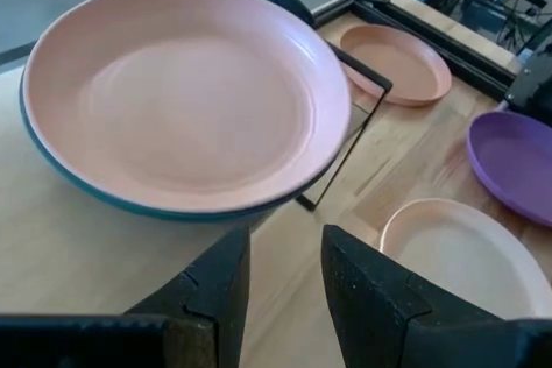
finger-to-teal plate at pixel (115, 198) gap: 10 centimetres
